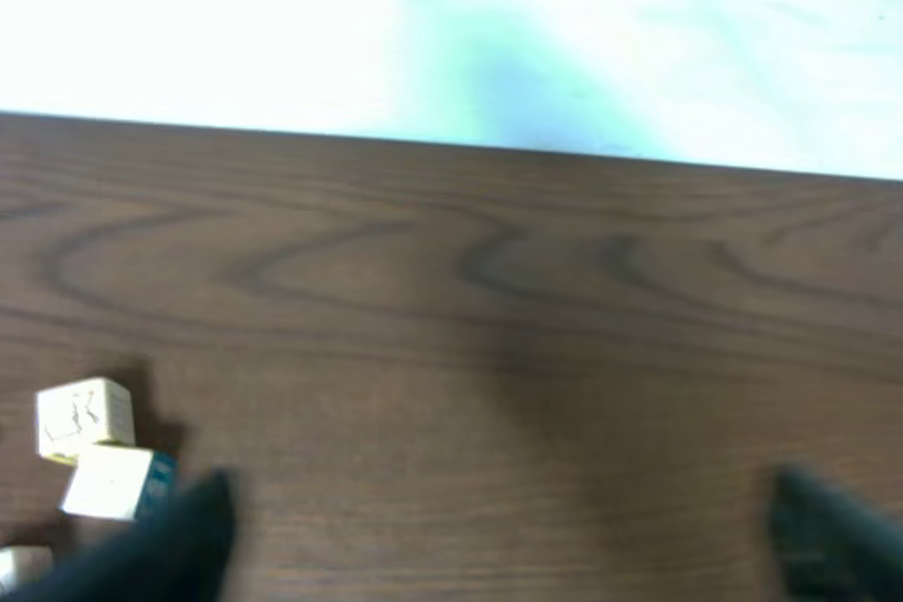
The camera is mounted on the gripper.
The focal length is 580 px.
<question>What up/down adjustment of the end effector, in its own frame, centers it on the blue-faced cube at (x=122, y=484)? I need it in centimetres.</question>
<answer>Move the gripper 11.0 cm down.</answer>
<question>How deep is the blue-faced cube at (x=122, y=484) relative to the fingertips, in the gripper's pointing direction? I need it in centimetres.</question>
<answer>12.7 cm from the fingertips.</answer>
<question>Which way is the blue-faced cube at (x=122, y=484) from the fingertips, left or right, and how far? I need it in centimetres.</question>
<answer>Should be 16.6 cm to the left.</answer>
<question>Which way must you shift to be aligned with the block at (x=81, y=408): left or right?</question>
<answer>I'm going with left.</answer>
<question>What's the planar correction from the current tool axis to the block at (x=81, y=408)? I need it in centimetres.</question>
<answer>Move 19.3 cm to the left and 8.6 cm down.</answer>
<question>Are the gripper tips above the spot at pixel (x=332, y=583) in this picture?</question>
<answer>Yes.</answer>
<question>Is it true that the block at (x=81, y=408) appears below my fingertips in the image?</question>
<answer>No.</answer>
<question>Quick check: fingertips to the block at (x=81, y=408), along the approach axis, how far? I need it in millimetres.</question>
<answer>Looks like 151 mm.</answer>
